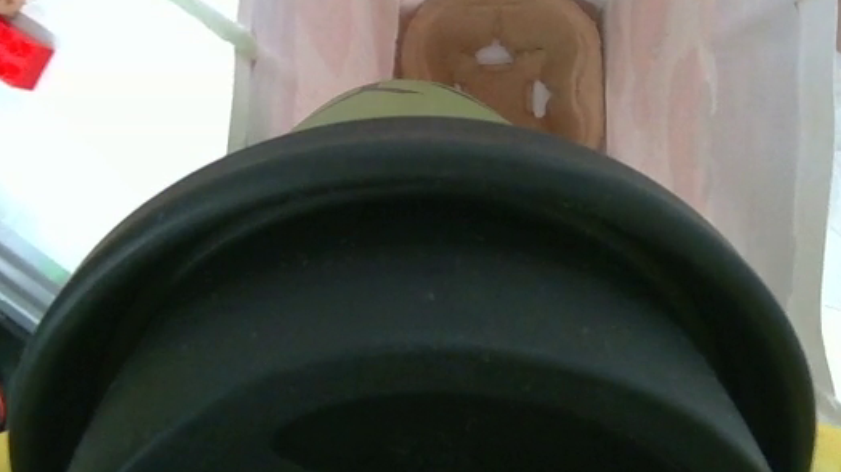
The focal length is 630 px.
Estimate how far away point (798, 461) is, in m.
0.06
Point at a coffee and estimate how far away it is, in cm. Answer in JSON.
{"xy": [408, 326], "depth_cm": 4.5}
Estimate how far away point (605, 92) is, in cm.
33.3
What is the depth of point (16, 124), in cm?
41.8
